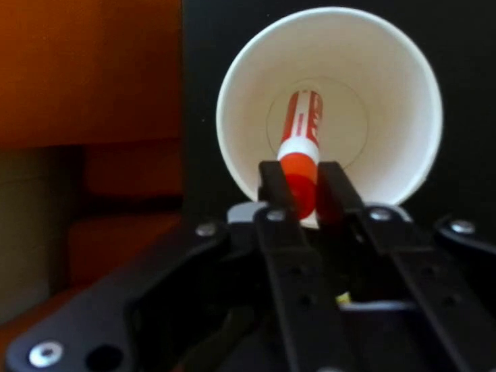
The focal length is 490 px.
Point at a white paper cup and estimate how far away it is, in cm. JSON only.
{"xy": [332, 48], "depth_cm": 22.6}
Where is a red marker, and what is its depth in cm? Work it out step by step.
Pixel: (299, 164)
Opposite edges: (278, 152), (319, 155)
Apparent size = √((319 − 278)² + (155 − 152)²) = 41 px
True size ≈ 1.5 cm
Depth = focal length × true size / apparent size = 490 × 1.5 / 41 = 17.9 cm
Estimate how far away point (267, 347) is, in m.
0.085
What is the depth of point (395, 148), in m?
0.227
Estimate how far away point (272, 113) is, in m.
0.257
